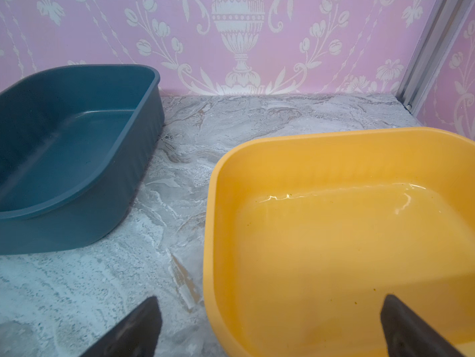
Robot, how far are your fingertips from the yellow container near <346, 219>? (Unit: cm) No need to be exact. Spell it out.
fifteen centimetres

